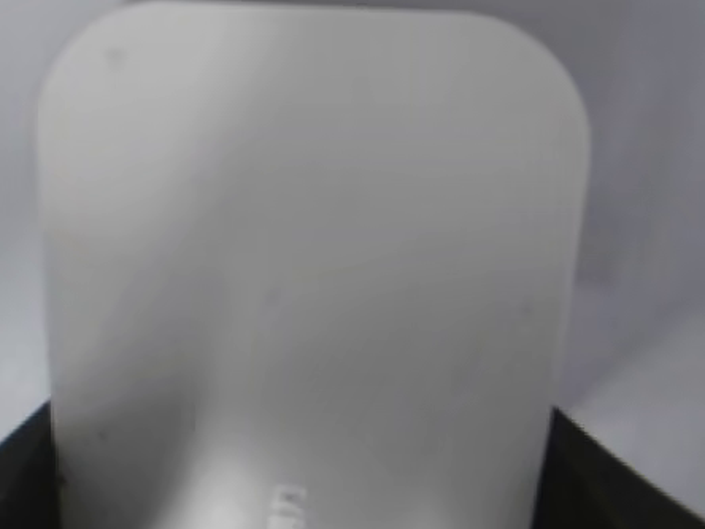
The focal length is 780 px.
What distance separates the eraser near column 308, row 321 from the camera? 9.8 cm
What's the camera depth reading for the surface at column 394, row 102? 9.3 cm
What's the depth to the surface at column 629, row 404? 14.3 cm
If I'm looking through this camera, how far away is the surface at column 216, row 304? 9.7 cm
